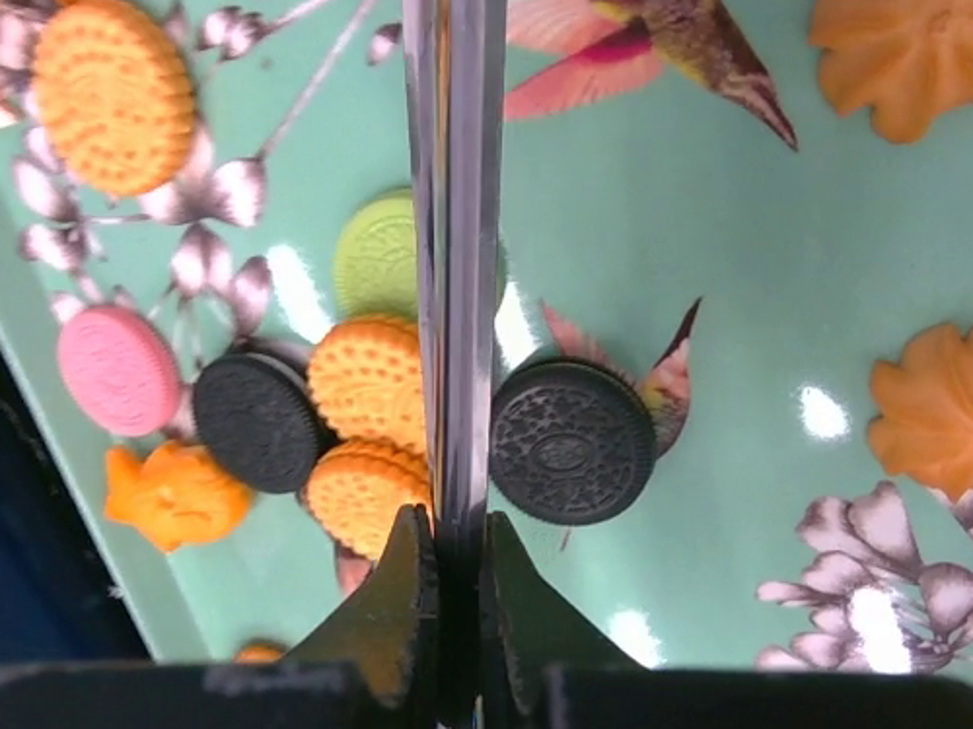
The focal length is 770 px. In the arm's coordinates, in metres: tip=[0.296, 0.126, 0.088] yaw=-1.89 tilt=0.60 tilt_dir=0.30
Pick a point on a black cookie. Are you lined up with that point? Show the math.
Black cookie: at (571, 426)
Spot straight below the gripper: (543, 427)
Error right in the image ≈ 0.008 m
Error up in the image ≈ 0.002 m
Image right, in the arm's axes = (cos(yaw), sin(yaw)) = (cos(-1.89), sin(-1.89)) = (-0.314, -0.949)
Image up, in the arm's axes = (-sin(yaw), cos(yaw)) = (0.949, -0.314)
Move = error right × image right + error up × image up = 0.008 × (-0.314, -0.949) + 0.002 × (0.949, -0.314) = (-0.001, -0.008) m
New position = tip + move = (0.296, 0.126) + (-0.001, -0.008) = (0.295, 0.118) m
Distance to move = √((-0.001)² + (-0.008)²) = 0.008 m
Lined up (within 0.02 m)? 0.008 < 0.02, so yes
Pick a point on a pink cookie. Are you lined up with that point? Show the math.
Pink cookie: at (117, 364)
Spot straight below the gripper: (543, 427)
Error right in the image ≈ -0.145 m
Error up in the image ≈ -0.001 m
Image right, in the arm's axes = (cos(yaw), sin(yaw)) = (cos(-1.89), sin(-1.89)) = (-0.314, -0.949)
Image up, in the arm's axes = (-sin(yaw), cos(yaw)) = (0.949, -0.314)
Move = error right × image right + error up × image up = -0.145 × (-0.314, -0.949) + (-0.001) × (0.949, -0.314) = (0.045, 0.138) m
New position = tip + move = (0.296, 0.126) + (0.045, 0.138) = (0.341, 0.264) m
Distance to move = √(0.045² + 0.138²) = 0.145 m
Lined up (within 0.02 m)? 0.145 ≥ 0.02, so no
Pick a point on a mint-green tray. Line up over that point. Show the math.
Mint-green tray: at (652, 199)
Spot straight below the gripper: (543, 427)
Error right in the image ≈ 0.023 m
Error up in the image ≈ 0.056 m
Image right, in the arm's axes = (cos(yaw), sin(yaw)) = (cos(-1.89), sin(-1.89)) = (-0.314, -0.949)
Image up, in the arm's axes = (-sin(yaw), cos(yaw)) = (0.949, -0.314)
Move = error right × image right + error up × image up = 0.023 × (-0.314, -0.949) + 0.056 × (0.949, -0.314) = (0.046, -0.039) m
New position = tip + move = (0.296, 0.126) + (0.046, -0.039) = (0.342, 0.087) m
Distance to move = √(0.046² + (-0.039)²) = 0.060 m
Lined up to begin with (within 0.02 m)? 0.060 ≥ 0.02, so no
